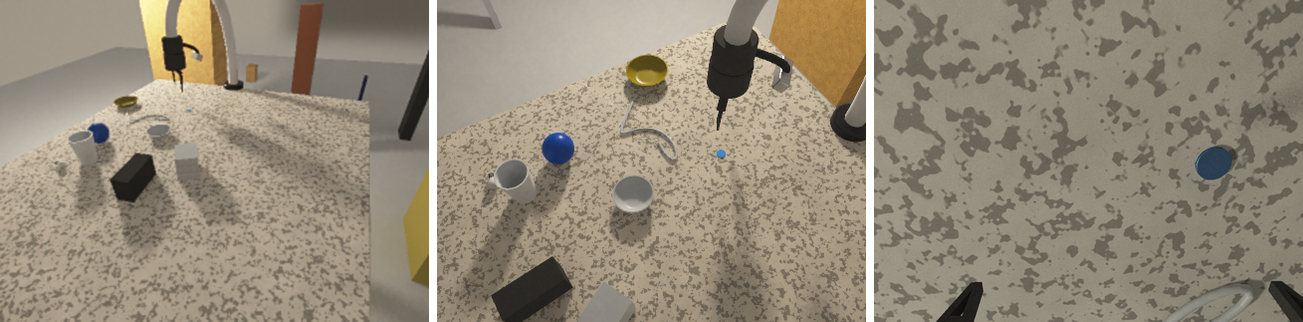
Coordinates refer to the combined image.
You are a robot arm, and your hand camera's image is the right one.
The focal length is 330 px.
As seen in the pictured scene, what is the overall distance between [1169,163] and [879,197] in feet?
0.524

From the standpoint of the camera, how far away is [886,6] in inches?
5.50

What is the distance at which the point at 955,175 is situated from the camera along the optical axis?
17.3 cm

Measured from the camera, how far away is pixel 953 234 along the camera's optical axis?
0.188 m

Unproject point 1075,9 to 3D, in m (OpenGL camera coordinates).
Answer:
(-0.006, 0.067, -0.147)

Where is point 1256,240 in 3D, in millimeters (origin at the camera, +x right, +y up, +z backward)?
(105, -50, -207)

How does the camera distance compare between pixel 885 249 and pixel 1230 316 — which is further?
pixel 1230 316

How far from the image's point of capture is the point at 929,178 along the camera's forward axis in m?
0.172

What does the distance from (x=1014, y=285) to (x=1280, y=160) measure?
0.174 meters

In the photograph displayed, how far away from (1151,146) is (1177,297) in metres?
0.112

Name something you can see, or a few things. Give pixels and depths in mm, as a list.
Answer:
- coin [1213, 163]: 180 mm

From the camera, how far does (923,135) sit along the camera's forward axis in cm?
16.3

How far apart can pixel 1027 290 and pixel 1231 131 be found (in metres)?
0.156

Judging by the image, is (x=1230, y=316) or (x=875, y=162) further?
(x=1230, y=316)

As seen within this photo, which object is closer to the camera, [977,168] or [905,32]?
[905,32]

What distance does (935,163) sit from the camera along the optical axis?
169 millimetres

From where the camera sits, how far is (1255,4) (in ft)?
0.500

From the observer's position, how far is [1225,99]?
0.169 metres
